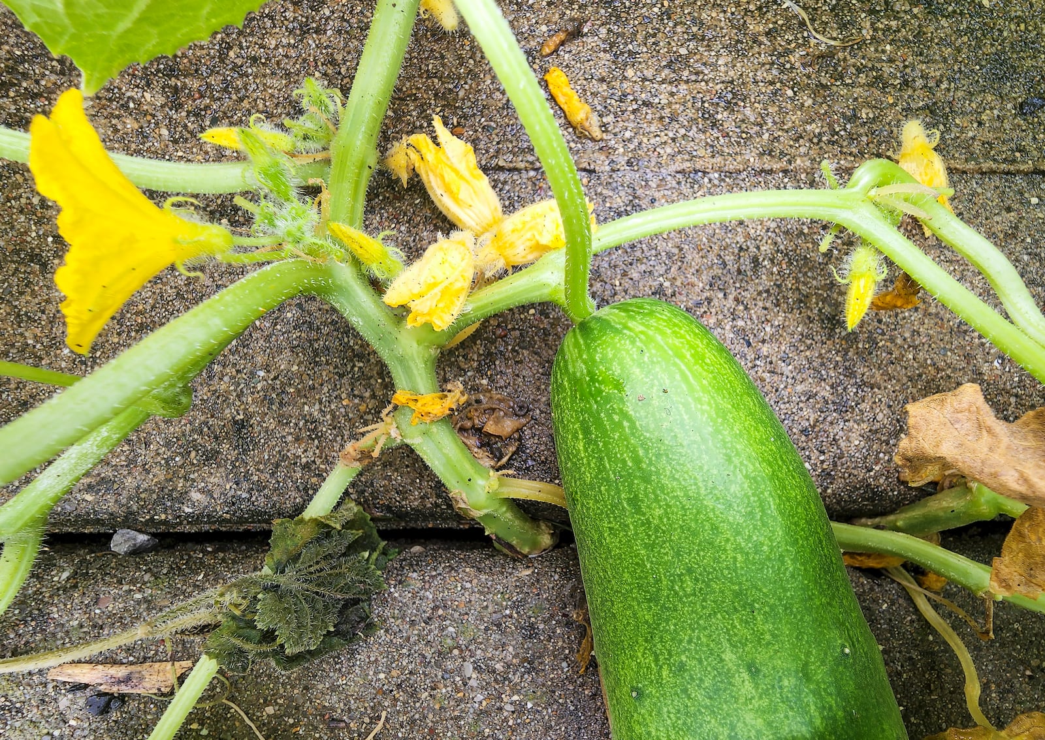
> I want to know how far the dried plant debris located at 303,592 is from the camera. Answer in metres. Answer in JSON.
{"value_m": 0.177}
